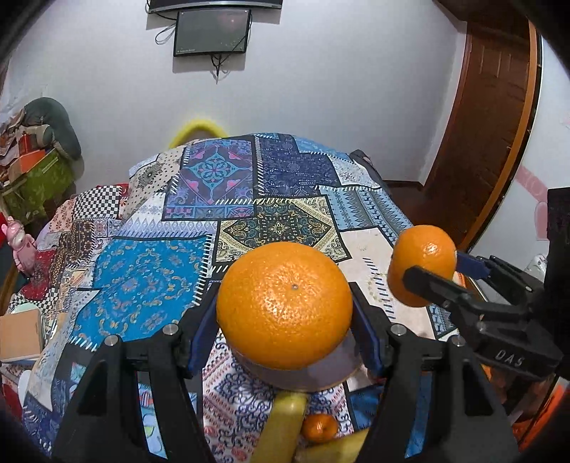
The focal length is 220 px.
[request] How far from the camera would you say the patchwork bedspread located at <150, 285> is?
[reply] 10.9 in
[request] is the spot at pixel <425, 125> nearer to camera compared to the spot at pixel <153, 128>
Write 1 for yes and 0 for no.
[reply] 0
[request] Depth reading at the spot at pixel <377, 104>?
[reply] 52.1 in
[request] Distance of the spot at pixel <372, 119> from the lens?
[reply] 55.4 in
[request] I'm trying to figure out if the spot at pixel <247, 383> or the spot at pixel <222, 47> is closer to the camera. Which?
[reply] the spot at pixel <247, 383>
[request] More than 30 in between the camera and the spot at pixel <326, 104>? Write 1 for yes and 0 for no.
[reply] 1
